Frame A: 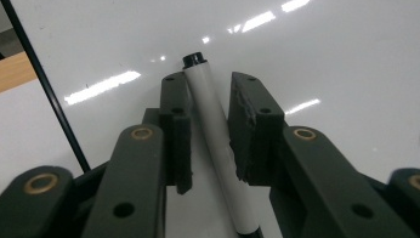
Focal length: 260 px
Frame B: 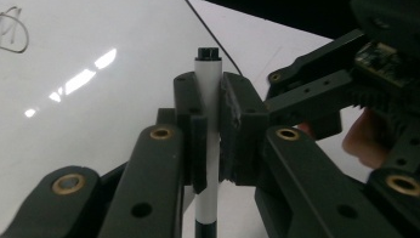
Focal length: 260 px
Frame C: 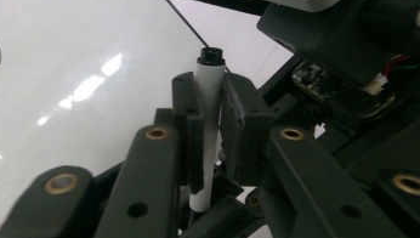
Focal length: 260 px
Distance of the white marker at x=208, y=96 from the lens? about 11.0cm
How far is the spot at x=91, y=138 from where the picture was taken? about 18.5cm
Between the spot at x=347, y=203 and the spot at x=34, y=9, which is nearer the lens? the spot at x=347, y=203
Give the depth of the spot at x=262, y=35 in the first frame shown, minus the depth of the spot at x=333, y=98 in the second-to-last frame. -3.7cm
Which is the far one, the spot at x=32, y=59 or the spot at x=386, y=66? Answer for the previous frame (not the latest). the spot at x=32, y=59
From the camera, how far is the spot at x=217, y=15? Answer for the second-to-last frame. about 46.0cm
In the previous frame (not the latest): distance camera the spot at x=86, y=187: about 6.0cm
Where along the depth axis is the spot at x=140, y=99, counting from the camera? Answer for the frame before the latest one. about 21.1cm
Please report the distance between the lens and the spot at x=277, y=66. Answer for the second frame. about 37.3cm
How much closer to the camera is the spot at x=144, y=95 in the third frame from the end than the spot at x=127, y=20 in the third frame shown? 12.0cm
